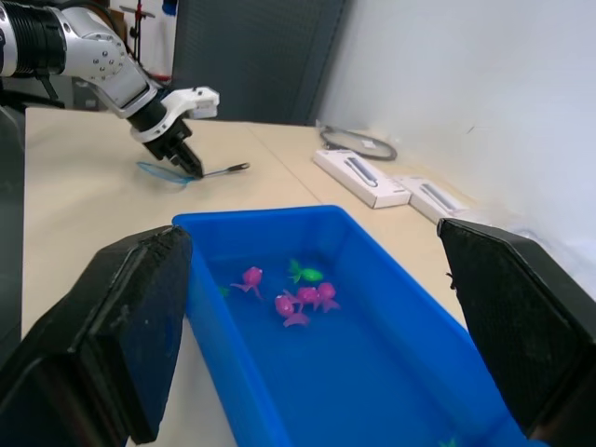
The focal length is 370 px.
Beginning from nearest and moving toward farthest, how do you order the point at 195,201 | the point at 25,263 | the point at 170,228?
the point at 170,228 < the point at 25,263 < the point at 195,201

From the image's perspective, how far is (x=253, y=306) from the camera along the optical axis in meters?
0.353

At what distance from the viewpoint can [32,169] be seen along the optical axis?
0.483m

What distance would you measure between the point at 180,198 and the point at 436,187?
53.8 cm

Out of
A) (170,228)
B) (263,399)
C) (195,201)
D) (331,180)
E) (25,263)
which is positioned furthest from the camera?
(331,180)

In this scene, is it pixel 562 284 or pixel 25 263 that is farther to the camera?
pixel 25 263

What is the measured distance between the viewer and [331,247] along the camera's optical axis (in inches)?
17.02

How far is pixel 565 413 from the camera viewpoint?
0.060 m

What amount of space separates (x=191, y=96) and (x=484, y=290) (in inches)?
19.15

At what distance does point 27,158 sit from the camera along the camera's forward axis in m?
0.500

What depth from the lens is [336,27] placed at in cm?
107.4

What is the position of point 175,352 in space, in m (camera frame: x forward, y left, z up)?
(0.081, 0.028, -0.029)

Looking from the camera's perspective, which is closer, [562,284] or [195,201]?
[562,284]

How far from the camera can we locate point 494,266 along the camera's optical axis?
0.075 meters

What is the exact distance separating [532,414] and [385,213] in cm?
60.2

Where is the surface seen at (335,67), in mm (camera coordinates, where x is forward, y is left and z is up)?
(1142, -112, 481)

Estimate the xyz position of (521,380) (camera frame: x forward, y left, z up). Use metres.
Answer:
(0.067, -0.041, -0.029)

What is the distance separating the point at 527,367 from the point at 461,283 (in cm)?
2.6

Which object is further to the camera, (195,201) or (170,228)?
(195,201)

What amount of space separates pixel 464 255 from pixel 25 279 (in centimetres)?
38.1

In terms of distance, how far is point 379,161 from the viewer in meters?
0.901

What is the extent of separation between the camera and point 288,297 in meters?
0.369

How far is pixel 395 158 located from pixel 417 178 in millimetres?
139
